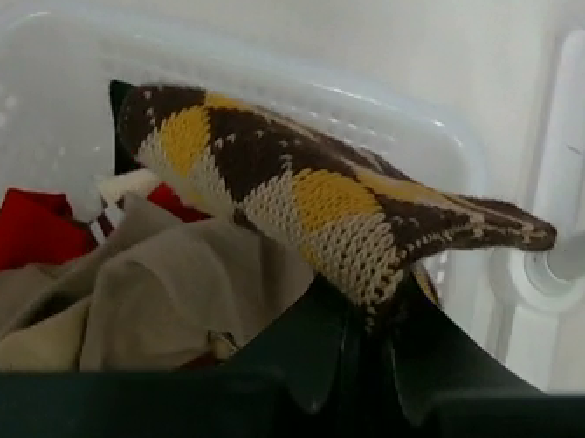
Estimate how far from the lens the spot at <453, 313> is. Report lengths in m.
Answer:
0.321 m
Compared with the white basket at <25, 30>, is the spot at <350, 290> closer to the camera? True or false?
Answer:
true
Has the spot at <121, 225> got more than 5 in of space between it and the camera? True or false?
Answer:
true
